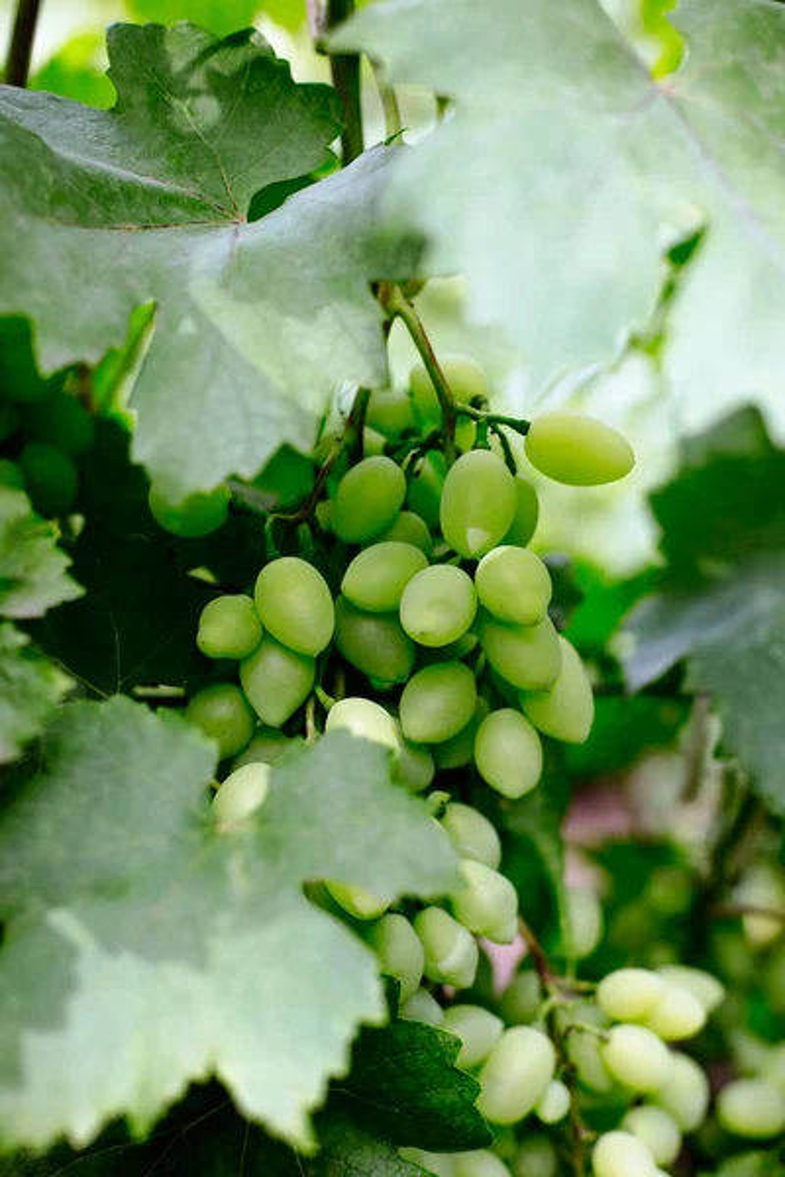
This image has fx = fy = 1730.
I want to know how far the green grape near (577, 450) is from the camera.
387 mm
